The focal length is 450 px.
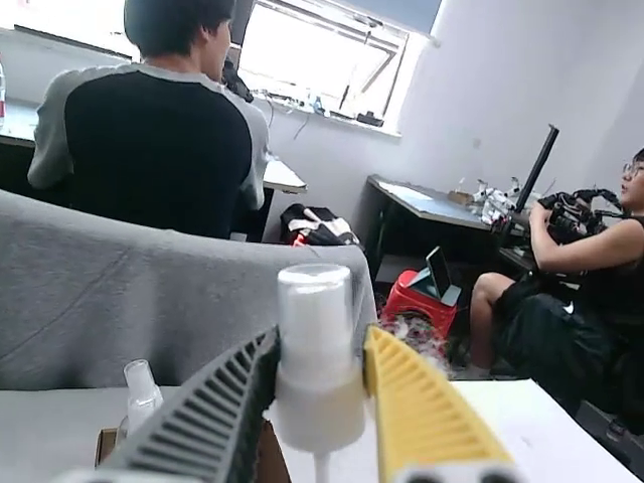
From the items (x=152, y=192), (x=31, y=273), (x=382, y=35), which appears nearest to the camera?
(x=31, y=273)

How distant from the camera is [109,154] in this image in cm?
87.4

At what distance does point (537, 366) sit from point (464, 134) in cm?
158.3

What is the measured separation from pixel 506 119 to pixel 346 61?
3.324ft

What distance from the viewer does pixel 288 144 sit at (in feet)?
7.969

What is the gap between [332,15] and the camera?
90.43 inches

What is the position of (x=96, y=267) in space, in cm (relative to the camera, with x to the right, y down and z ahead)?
(-24.8, 2.6, 49.8)

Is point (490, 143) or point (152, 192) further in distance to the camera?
point (490, 143)

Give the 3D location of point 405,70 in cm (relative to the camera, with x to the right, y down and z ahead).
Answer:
(44.1, -93.4, 247.1)

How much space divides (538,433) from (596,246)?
2.653 feet

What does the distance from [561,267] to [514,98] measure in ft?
5.245

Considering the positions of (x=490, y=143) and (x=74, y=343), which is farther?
(x=490, y=143)

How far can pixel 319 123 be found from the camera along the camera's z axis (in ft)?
7.969

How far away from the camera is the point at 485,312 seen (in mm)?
1718

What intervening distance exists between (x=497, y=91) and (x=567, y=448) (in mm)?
2330

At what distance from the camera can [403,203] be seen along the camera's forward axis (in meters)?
2.221

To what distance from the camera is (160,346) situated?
56.6 cm

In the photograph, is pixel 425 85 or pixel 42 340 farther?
pixel 425 85

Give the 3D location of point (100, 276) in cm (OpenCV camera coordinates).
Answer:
(-24.6, 3.6, 50.2)

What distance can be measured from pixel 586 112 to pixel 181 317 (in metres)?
2.954

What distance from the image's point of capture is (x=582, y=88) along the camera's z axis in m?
2.702

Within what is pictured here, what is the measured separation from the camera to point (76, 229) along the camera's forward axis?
48.5 centimetres

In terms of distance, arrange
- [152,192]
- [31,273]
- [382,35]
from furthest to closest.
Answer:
1. [382,35]
2. [152,192]
3. [31,273]
